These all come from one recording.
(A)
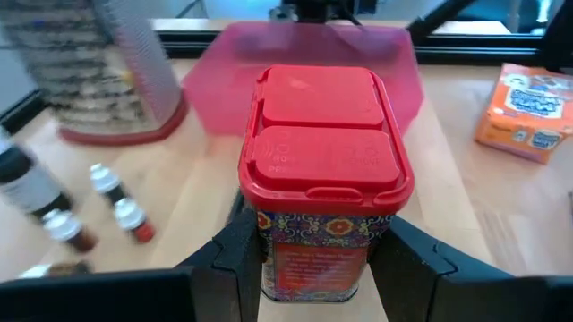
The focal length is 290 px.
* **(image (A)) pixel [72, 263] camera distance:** 22.5 centimetres
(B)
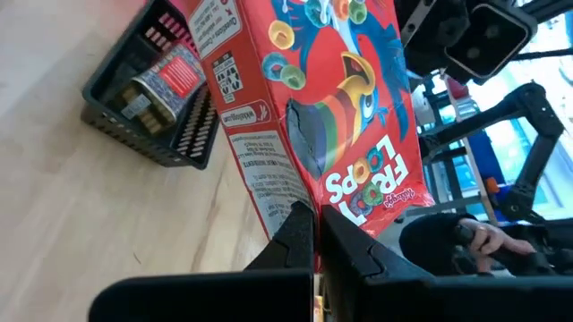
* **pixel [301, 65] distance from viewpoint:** 10.6 centimetres
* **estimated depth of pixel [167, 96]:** 24.0 centimetres
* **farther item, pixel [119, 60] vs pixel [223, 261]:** pixel [223, 261]
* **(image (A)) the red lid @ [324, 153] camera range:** 7.1 centimetres
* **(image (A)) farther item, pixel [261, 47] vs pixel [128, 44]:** pixel [261, 47]
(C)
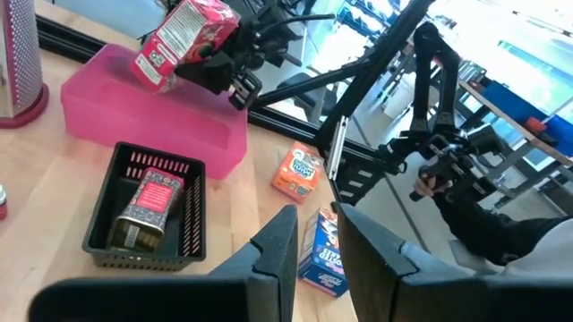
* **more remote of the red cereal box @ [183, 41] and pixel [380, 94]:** pixel [380, 94]
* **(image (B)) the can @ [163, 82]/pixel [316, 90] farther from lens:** the can @ [163, 82]
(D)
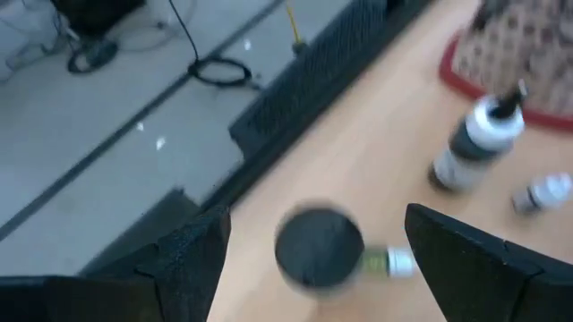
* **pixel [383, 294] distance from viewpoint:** 22.5 centimetres
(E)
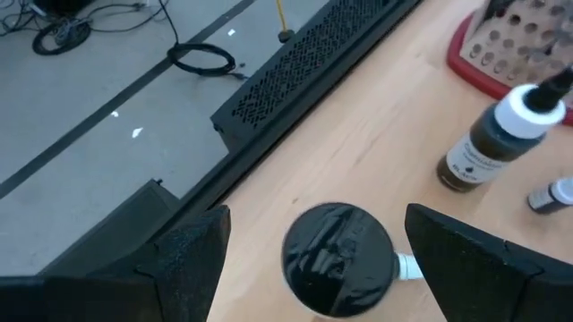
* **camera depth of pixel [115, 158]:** 124.7 centimetres
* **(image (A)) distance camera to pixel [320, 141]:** 7.4 centimetres
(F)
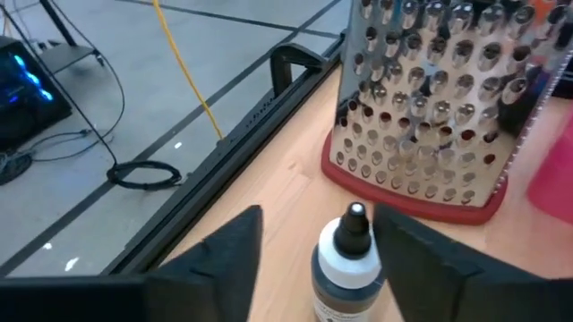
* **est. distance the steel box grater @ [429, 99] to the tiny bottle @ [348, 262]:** 11.6 centimetres
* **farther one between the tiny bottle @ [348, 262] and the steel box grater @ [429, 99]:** the steel box grater
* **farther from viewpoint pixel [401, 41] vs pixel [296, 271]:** pixel [296, 271]
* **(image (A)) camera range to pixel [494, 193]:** 27.5 centimetres
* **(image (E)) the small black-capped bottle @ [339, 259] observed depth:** 11.2 centimetres
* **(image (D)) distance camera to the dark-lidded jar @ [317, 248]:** 14.0 centimetres
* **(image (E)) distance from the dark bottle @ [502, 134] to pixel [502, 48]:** 12.5 centimetres
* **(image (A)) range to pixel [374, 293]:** 21.6 centimetres
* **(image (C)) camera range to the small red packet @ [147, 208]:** 29.4 centimetres
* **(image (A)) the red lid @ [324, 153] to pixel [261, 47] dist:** 40.3 centimetres
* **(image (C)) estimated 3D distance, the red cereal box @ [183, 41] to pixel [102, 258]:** 24.1 centimetres
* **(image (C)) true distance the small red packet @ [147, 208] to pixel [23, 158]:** 17.8 centimetres
